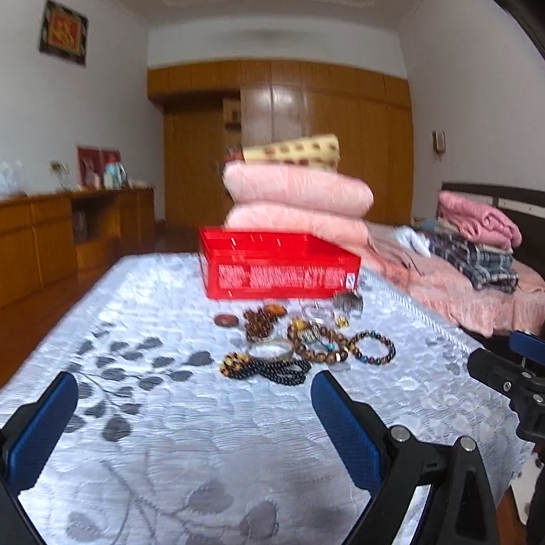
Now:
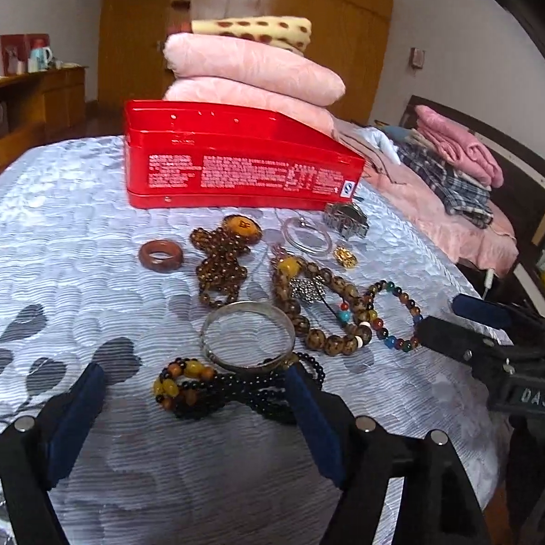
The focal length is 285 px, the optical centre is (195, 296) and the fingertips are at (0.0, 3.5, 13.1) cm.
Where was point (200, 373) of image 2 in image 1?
[242, 359]
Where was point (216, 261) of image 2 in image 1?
[257, 323]
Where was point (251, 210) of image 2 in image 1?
[282, 300]
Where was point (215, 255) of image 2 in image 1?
[256, 320]
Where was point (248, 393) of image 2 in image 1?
[266, 371]
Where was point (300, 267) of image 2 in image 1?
[306, 325]
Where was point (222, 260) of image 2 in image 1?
[260, 322]
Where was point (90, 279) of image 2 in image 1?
[186, 329]
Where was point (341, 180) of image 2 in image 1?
[343, 275]
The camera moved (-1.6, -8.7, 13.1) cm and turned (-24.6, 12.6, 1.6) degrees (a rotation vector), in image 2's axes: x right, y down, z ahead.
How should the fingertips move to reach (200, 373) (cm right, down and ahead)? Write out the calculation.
Match in image 1: (242, 359)
Lens distortion: small
Corrected for the turn = (242, 359) rotated by (24.6, -12.6, -1.6) degrees = (178, 234)
Disparity in y = 234 - 373 = -139 px
Pixels from centre = 234 - 296 = -62 px
Depth = (focal length * move down - pixels from centre * move ahead) / disparity = (285 * (-8.7) - (-62) * 13.1) / (-139) = (-2479.5 - (-812.2)) / (-139) = -1667.3 / (-139) = 12.0 cm
Right of the camera = (x - centre x) * depth / focal length = (200 - 195) * 12.0 / 285 = 0.2 cm
Down from the camera = (y - centre y) * depth / focal length = (373 - 296) * 12.0 / 285 = 3.2 cm
From the fingertips = (right, down, depth) - fingertips = (0.2, 3.2, 12.0) - (0.0, 3.5, 13.1) = (0.2, -0.3, -1.1) cm
Between the fingers? yes
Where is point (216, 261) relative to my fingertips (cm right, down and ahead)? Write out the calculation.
Match in image 1: (257, 323)
Lens distortion: small
Corrected for the turn = (257, 323) rotated by (24.6, -12.6, -1.6) degrees = (193, 196)
Disparity in y = 196 - 261 = -65 px
Pixels from centre = 196 - 296 = -100 px
Depth = (focal length * move down - pixels from centre * move ahead) / disparity = (285 * (-8.7) - (-100) * 13.1) / (-65) = (-2479.5 - (-1310)) / (-65) = -1169.5 / (-65) = 18.0 cm
Right of the camera = (x - centre x) * depth / focal length = (216 - 195) * 18.0 / 285 = 1.3 cm
Down from the camera = (y - centre y) * depth / focal length = (261 - 296) * 18.0 / 285 = -2.2 cm
From the fingertips = (right, down, depth) - fingertips = (1.3, -2.2, 18.0) - (0.0, 3.5, 13.1) = (1.3, -5.7, 4.9) cm
Between the fingers? no
